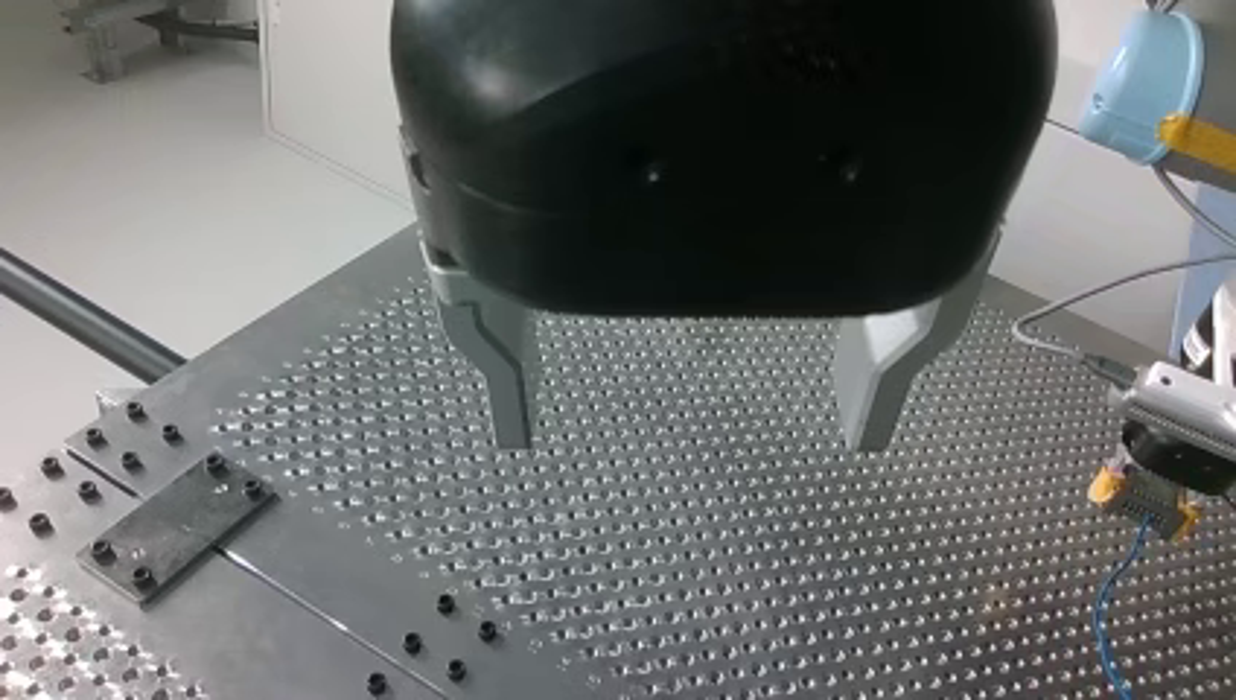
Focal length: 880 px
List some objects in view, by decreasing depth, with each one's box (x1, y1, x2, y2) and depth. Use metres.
- metal connecting plate: [140, 230, 1236, 700], 0.616 m
- metal connecting plate: [76, 455, 274, 604], 0.499 m

